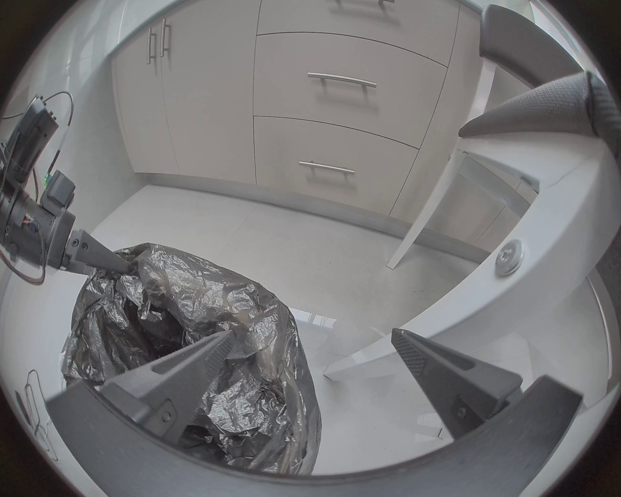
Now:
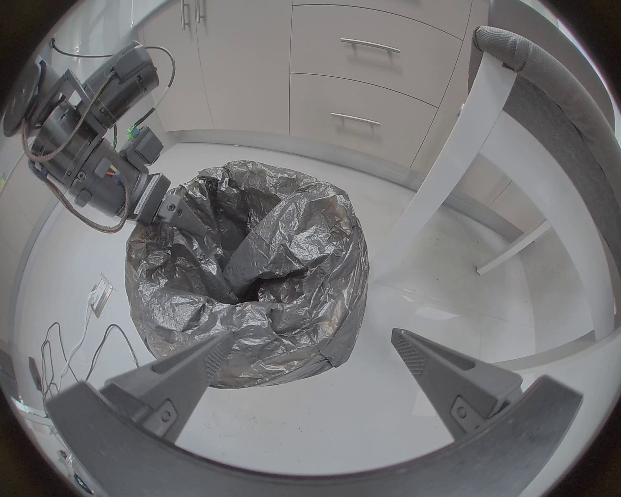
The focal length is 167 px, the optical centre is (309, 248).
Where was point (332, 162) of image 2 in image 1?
[305, 211]
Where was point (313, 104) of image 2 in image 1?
[280, 152]
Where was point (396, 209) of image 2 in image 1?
[375, 262]
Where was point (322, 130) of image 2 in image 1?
[291, 179]
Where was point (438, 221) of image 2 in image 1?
[422, 268]
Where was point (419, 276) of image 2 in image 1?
hidden
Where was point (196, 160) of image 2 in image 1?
[164, 205]
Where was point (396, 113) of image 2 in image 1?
[372, 158]
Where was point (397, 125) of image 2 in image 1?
[374, 171]
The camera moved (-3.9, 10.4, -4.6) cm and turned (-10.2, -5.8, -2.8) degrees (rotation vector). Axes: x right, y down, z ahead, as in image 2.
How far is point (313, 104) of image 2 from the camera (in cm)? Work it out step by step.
In image 1: (280, 152)
Lens distortion: too large to triangulate
Depth: about 43.9 cm
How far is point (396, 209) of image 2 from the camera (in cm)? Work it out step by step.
In image 1: (375, 262)
Lens distortion: too large to triangulate
Depth: about 54.4 cm
